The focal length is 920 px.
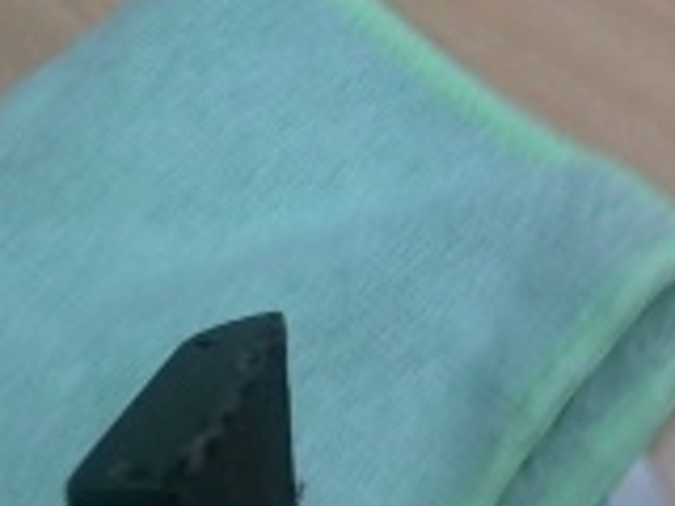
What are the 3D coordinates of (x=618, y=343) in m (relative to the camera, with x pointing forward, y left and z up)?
(0.135, -0.043, -0.014)

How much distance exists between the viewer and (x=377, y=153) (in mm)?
157

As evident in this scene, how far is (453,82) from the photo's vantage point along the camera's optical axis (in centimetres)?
16.1

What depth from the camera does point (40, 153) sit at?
0.547ft

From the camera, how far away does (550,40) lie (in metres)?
0.175

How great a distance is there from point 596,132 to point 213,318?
75mm

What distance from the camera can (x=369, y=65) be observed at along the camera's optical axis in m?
0.165

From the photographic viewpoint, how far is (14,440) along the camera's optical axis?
135 millimetres

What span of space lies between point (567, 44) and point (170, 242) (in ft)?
0.270

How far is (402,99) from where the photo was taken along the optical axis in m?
0.161

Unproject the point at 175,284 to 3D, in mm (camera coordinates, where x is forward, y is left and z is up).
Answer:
(152, 25, -5)

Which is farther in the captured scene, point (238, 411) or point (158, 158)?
point (158, 158)

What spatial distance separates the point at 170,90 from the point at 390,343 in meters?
0.061

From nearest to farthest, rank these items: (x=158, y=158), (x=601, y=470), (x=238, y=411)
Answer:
(x=238, y=411) → (x=601, y=470) → (x=158, y=158)

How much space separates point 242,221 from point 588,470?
0.226ft

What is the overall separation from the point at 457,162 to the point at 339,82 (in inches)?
1.04

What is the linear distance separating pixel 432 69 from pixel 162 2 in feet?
0.168

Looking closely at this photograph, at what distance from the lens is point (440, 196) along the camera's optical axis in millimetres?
151

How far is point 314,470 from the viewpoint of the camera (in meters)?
0.134

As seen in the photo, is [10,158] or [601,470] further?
[10,158]

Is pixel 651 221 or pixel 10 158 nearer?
pixel 651 221

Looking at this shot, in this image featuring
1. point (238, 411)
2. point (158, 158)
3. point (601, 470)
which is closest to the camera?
point (238, 411)

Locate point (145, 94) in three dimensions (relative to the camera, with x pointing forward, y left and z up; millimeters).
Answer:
(168, 32, 27)
